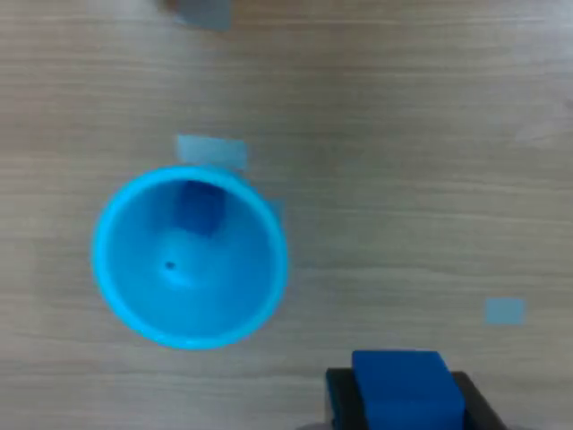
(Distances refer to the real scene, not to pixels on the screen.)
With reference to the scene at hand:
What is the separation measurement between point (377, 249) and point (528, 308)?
112 mm

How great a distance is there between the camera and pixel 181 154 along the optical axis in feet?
1.14

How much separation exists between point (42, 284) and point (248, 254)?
0.451ft

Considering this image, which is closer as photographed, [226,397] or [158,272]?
[158,272]

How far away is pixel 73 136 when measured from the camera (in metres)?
0.34

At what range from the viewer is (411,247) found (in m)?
0.36

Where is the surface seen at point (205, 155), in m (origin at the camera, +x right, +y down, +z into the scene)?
(-0.051, -0.039, 0.347)

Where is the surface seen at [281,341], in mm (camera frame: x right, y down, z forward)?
(-3, 86, 377)

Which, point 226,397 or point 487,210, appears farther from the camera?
point 226,397

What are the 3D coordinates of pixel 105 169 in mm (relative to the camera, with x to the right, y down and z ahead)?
(-114, -30, 348)

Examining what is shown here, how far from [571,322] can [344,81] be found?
227 mm

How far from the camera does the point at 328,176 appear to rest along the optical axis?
0.35 metres

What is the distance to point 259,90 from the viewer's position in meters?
0.34

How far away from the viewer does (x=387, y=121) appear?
34.5cm

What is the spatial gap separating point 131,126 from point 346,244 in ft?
0.52

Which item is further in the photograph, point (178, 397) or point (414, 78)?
point (178, 397)

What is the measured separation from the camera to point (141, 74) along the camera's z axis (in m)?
0.34

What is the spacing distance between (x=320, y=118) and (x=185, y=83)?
0.283 feet

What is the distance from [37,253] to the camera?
0.36 m

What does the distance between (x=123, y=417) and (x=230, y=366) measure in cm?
8.4

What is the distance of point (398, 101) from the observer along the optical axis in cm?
34.3
